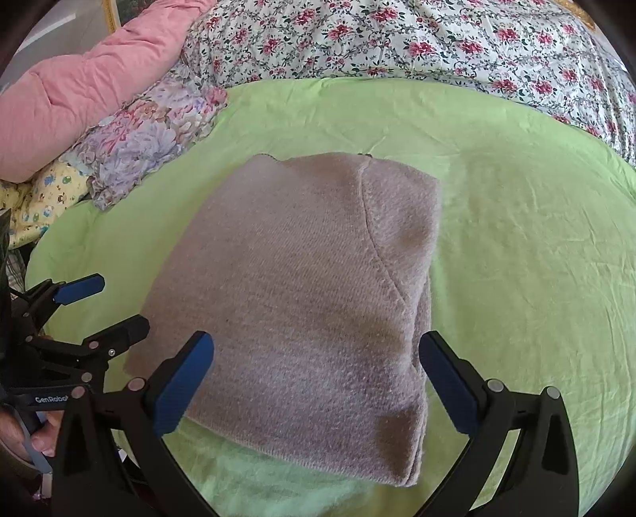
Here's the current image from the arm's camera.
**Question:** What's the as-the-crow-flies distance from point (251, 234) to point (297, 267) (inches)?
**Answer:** 2.0 in

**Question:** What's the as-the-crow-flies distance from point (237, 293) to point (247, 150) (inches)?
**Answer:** 14.1 in

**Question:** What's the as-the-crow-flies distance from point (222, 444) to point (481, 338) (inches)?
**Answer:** 8.2 in

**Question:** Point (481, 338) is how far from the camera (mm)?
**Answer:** 146 mm

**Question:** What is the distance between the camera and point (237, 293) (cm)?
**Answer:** 15.0 cm

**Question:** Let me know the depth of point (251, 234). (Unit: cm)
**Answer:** 18.2 cm

